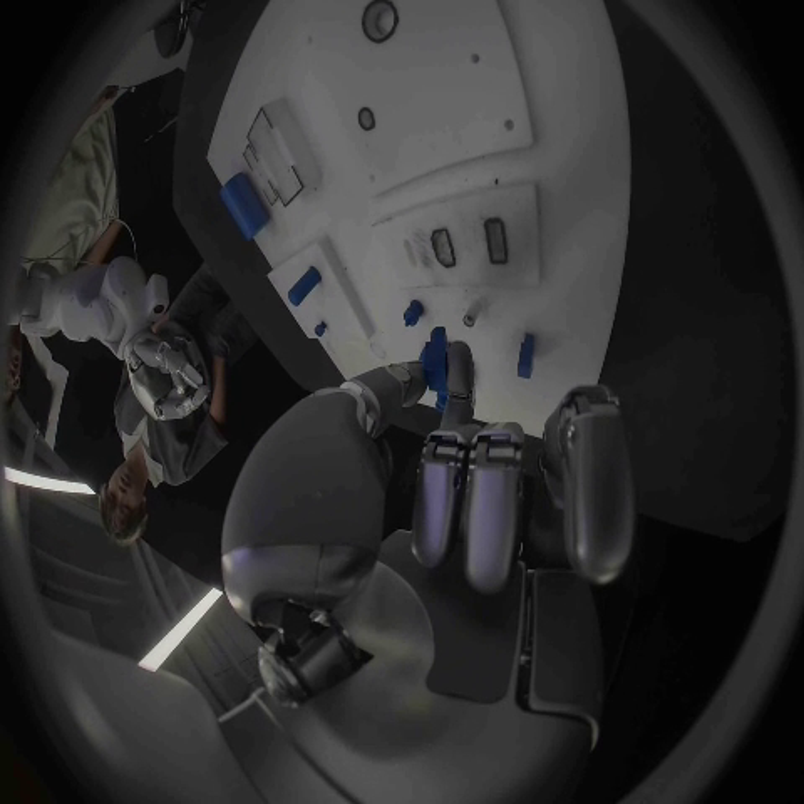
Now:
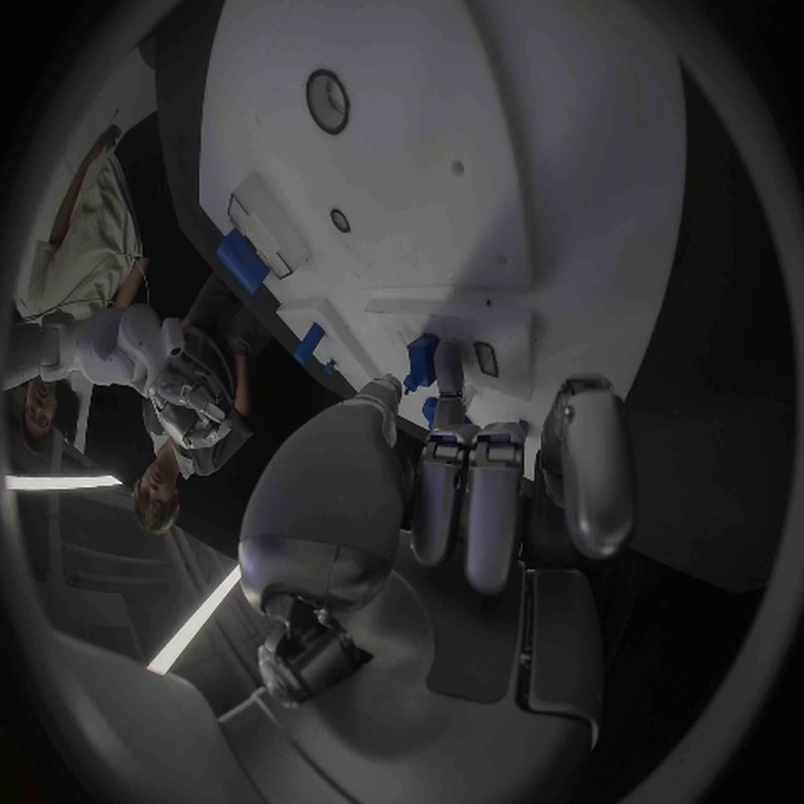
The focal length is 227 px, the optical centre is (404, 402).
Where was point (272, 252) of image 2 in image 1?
[284, 172]
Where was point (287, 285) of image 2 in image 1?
[286, 230]
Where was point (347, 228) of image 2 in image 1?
[372, 125]
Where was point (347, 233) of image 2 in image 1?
[371, 131]
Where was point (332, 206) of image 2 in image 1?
[361, 107]
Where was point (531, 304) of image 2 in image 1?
[533, 174]
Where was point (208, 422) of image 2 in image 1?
[183, 390]
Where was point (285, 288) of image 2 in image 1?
[283, 238]
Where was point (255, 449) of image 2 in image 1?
[229, 460]
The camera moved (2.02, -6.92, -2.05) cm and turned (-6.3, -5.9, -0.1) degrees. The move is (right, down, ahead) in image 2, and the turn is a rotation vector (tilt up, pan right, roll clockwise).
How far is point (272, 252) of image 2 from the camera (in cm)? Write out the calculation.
In image 1: (284, 172)
Lens distortion: too large to triangulate
Depth ≈ 14.5 cm
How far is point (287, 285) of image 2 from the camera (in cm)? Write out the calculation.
In image 1: (286, 230)
Lens distortion: too large to triangulate
Depth ≈ 23.1 cm
